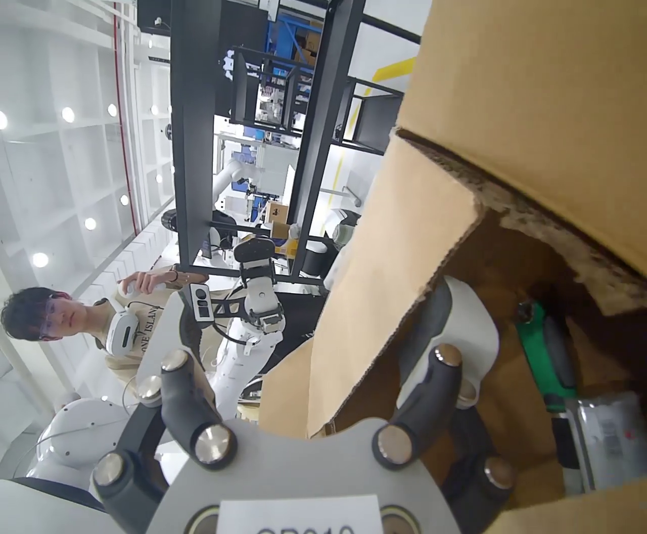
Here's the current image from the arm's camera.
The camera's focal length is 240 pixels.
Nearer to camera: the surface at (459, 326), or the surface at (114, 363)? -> The surface at (459, 326).
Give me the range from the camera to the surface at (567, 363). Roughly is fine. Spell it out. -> Sixteen centimetres.
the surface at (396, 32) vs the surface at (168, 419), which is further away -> The surface at (396, 32).
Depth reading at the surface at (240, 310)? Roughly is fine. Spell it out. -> Forty-three centimetres.
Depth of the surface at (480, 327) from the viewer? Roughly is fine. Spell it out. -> Seven centimetres.
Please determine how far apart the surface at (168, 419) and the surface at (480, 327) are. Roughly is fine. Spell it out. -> Ten centimetres.
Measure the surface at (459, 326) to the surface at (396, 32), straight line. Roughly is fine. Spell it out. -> One hundred nine centimetres.
